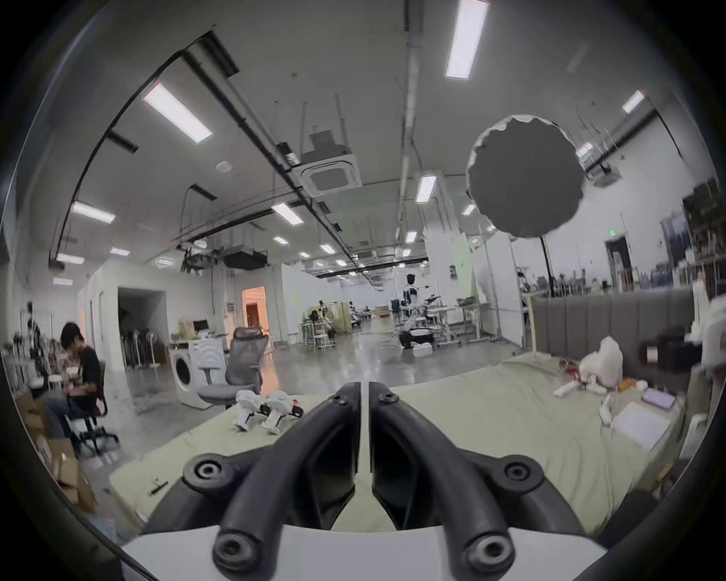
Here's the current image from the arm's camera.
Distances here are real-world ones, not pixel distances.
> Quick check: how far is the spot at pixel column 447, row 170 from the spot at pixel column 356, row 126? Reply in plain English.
My estimate is 337 cm.
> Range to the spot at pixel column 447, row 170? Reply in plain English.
The camera is 593 cm from the spot at pixel column 447, row 170.
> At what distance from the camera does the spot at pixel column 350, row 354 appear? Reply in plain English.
I'd say 479 cm.
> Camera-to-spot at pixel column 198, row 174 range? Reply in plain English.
Somewhere near 432 cm.
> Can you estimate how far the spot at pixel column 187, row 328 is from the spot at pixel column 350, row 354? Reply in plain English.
Around 347 cm.
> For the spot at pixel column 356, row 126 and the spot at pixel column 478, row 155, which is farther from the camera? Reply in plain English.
The spot at pixel column 356, row 126 is deeper.
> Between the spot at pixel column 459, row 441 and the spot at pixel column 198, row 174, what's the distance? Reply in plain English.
Just about 734 cm.
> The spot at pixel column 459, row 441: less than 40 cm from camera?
No.
